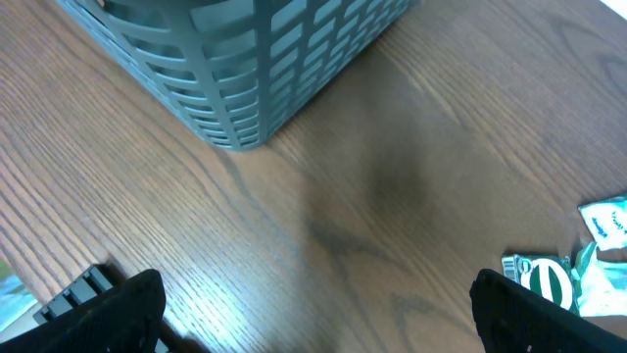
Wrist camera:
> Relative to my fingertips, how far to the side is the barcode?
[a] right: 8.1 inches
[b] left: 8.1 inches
a
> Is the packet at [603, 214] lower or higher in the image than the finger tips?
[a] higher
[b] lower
a
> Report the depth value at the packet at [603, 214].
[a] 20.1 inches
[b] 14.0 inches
b
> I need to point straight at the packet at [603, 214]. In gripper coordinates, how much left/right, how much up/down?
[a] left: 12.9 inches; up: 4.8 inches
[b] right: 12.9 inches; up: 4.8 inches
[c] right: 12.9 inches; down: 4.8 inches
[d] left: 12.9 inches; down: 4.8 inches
c
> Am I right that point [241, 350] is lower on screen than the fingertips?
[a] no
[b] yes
b
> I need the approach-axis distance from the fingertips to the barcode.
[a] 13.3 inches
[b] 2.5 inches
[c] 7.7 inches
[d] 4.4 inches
c
